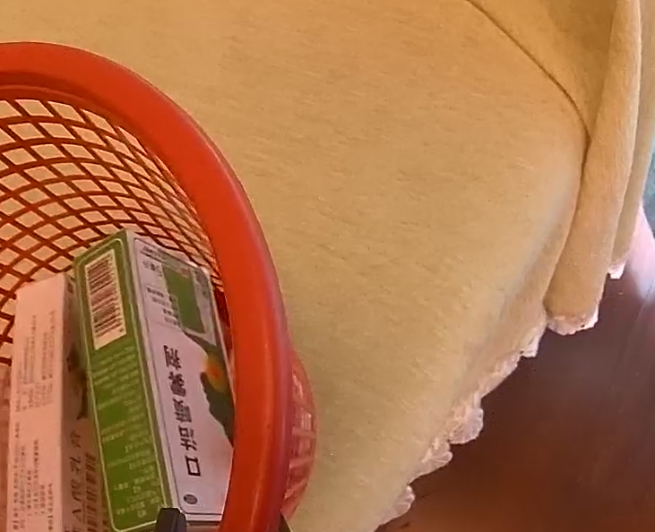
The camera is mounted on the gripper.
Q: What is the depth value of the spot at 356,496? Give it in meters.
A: 0.314
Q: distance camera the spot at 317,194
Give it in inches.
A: 14.3
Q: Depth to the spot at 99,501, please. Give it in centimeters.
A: 21.8
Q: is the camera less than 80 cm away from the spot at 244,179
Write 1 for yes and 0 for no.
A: 1
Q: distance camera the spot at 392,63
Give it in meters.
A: 0.394
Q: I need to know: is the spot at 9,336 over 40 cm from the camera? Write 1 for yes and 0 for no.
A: 0
